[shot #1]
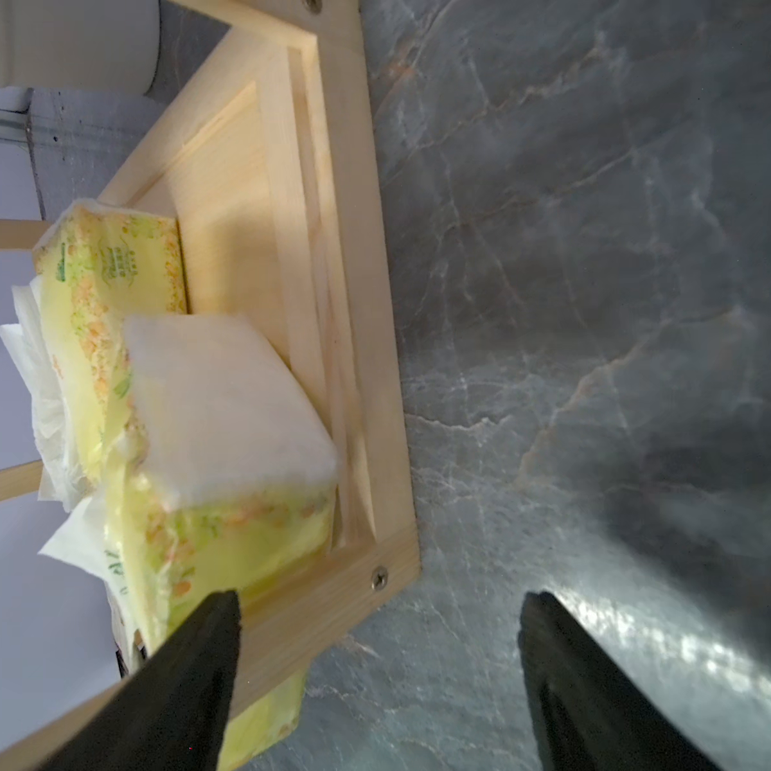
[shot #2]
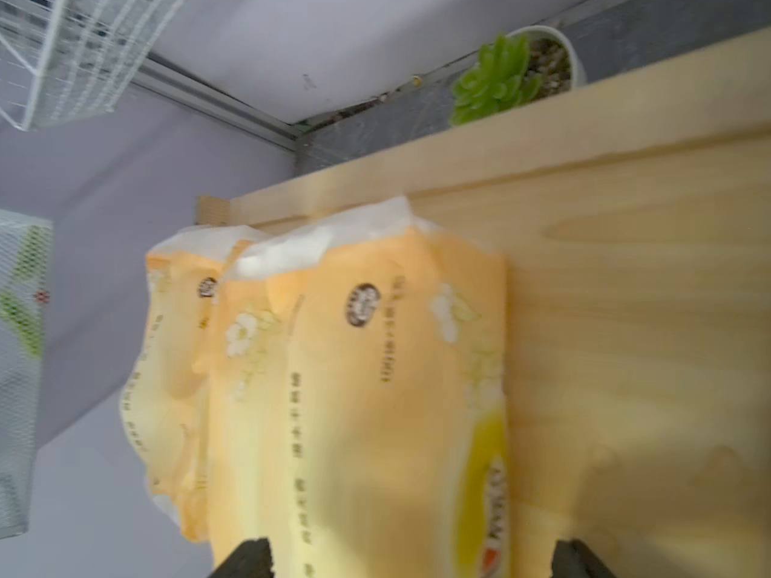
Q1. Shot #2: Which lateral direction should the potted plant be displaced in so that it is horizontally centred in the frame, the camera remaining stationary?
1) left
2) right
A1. 1)

